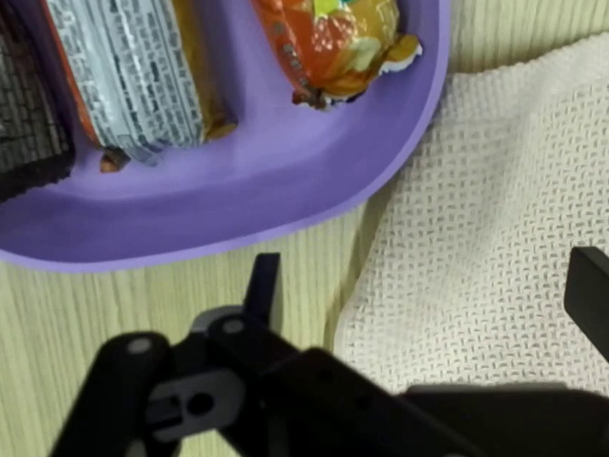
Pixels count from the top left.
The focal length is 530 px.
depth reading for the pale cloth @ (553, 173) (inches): 8.1
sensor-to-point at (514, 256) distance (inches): 8.7
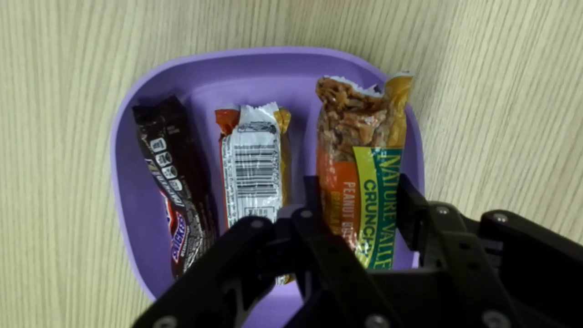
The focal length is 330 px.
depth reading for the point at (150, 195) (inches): 8.9
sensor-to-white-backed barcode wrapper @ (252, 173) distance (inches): 7.6
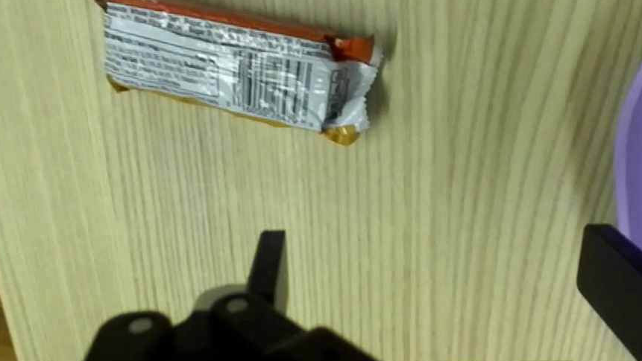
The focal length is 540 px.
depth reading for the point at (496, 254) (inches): 9.2
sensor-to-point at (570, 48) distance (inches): 7.9
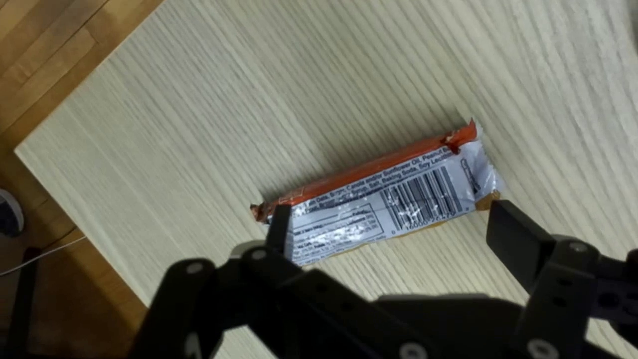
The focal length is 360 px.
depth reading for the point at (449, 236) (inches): 7.8
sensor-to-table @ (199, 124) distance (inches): 8.0
